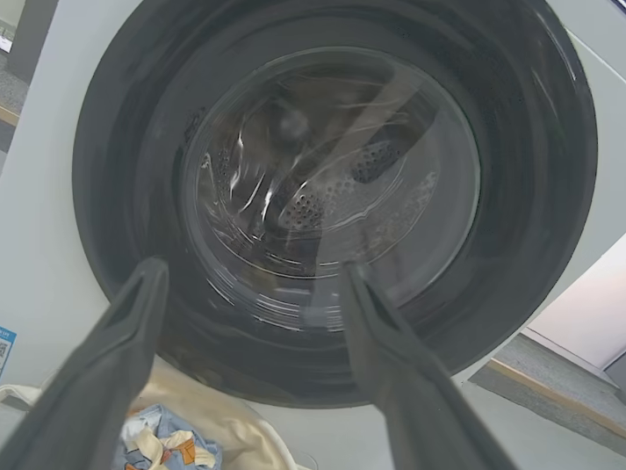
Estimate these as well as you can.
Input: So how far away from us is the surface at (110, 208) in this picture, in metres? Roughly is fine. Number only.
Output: 0.39
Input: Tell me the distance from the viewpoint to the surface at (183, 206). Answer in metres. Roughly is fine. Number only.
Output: 0.44
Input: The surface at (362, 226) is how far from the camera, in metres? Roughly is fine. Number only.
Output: 0.51
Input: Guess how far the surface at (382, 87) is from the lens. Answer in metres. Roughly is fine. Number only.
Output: 0.42
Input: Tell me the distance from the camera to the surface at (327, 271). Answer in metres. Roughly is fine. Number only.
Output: 0.52
